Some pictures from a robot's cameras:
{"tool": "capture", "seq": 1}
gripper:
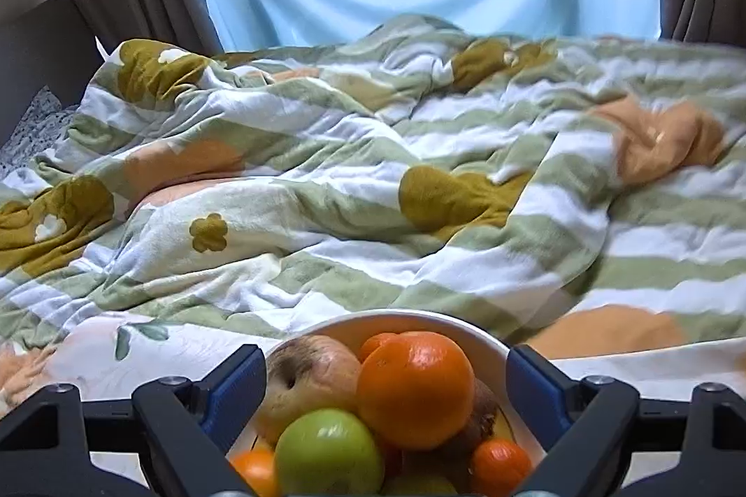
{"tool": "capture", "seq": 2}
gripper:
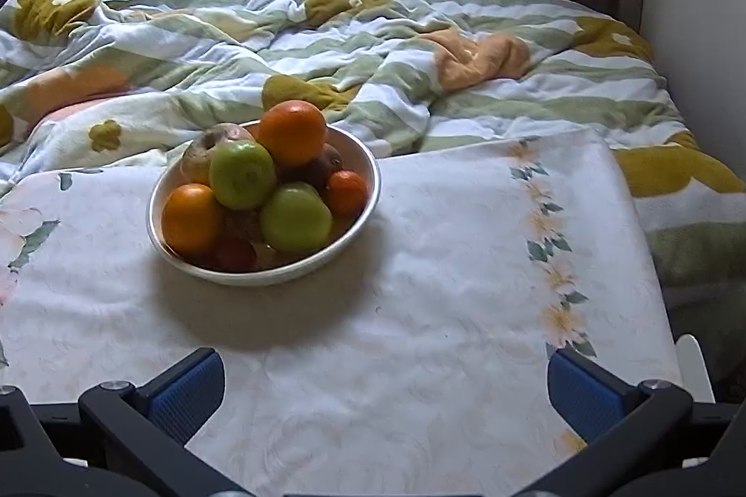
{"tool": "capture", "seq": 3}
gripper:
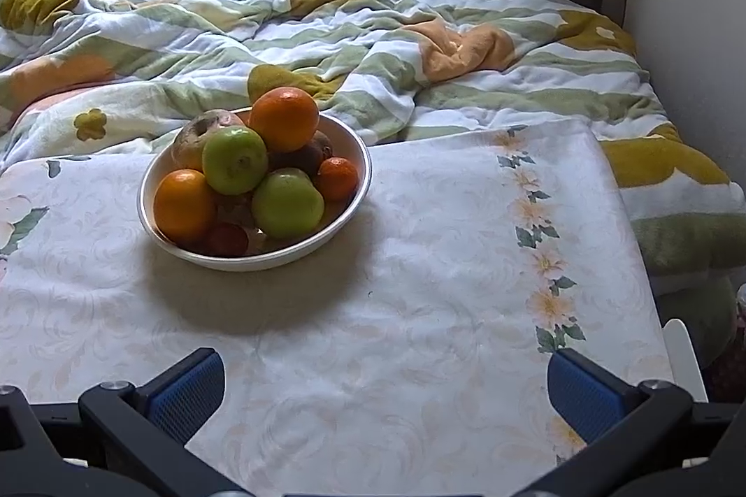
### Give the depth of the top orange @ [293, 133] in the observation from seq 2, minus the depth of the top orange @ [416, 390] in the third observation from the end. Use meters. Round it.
0.17 metres

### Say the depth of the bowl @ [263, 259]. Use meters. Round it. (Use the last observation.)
0.35 metres

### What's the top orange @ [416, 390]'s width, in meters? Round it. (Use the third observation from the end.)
0.05 metres

